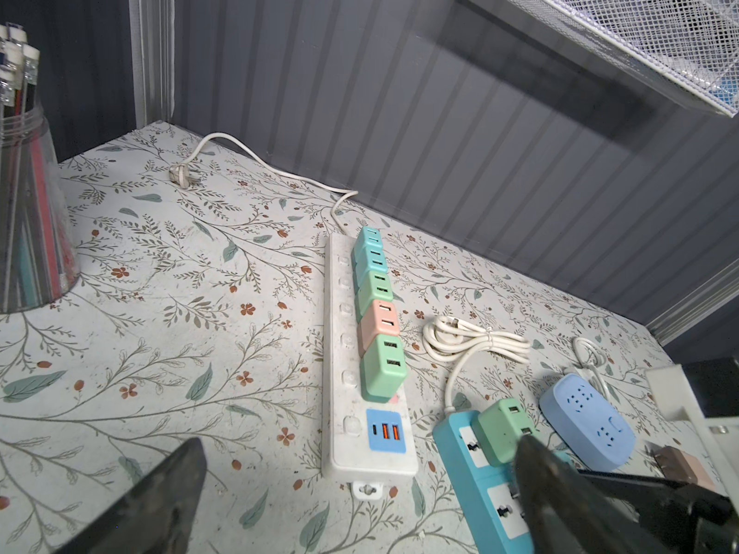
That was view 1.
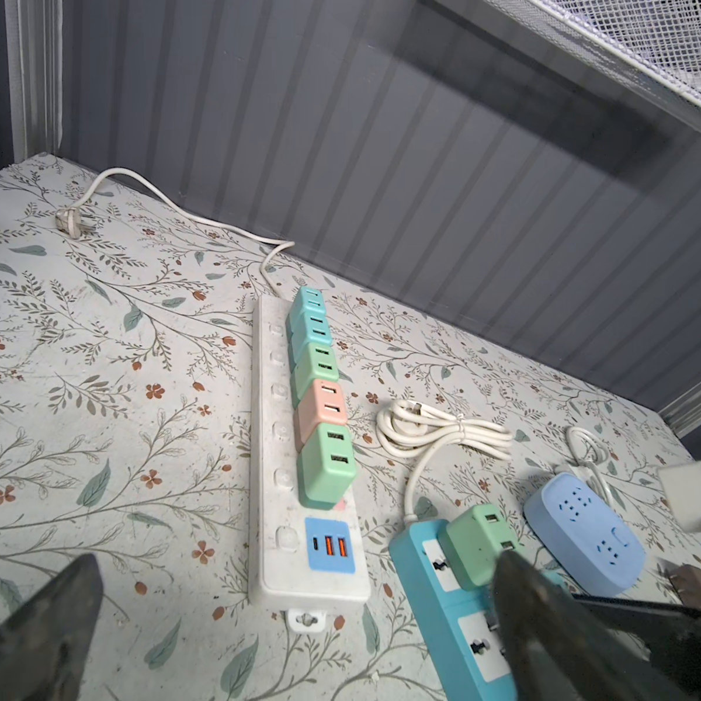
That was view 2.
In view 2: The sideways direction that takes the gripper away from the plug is left.
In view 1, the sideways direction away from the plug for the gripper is left.
